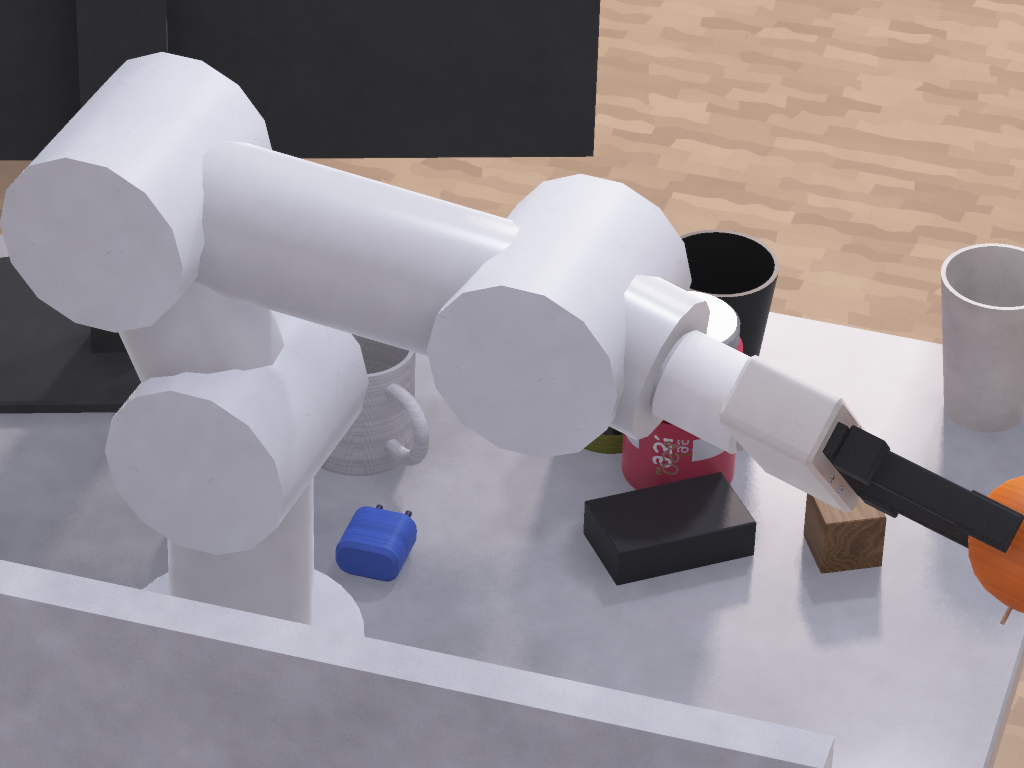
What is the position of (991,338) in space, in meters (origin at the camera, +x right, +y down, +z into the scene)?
(0.304, -0.029, 2.546)

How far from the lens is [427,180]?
12.999 feet

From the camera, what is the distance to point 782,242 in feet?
12.759

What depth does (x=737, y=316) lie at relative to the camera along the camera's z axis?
248.8 centimetres

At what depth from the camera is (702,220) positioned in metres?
3.917

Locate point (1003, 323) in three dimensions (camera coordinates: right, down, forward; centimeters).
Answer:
(31.1, -3.8, 253.7)

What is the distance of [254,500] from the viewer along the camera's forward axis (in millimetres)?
2225

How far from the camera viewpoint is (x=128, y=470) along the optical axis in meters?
2.249

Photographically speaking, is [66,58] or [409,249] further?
[66,58]

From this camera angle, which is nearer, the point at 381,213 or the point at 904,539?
the point at 381,213

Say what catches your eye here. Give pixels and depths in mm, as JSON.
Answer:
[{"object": "box", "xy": [669, 528], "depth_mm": 2466}, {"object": "cup", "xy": [983, 336], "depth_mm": 2547}]

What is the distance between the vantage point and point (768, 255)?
2.599m

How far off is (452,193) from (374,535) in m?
1.517

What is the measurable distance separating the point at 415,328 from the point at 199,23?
1.378 feet

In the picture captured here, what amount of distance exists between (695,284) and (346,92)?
267 mm

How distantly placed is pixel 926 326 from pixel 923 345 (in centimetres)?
110.9

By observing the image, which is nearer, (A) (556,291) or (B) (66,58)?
(A) (556,291)

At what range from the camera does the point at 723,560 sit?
248.2 centimetres
